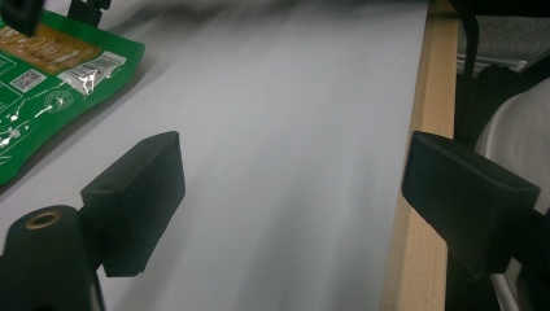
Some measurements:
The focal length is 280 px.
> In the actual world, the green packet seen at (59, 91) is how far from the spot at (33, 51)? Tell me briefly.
About 6.6 centimeters, straight-line.
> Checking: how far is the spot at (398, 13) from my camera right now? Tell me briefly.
Around 23.4 centimeters.
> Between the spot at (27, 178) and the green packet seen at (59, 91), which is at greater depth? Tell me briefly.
The green packet seen at (59, 91) is more distant.
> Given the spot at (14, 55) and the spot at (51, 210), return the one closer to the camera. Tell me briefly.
The spot at (51, 210) is closest.
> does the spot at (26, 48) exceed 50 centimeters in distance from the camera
No
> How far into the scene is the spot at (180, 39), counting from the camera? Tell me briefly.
24.0 centimeters or so.
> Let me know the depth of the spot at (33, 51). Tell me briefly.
22.5 centimeters from the camera.
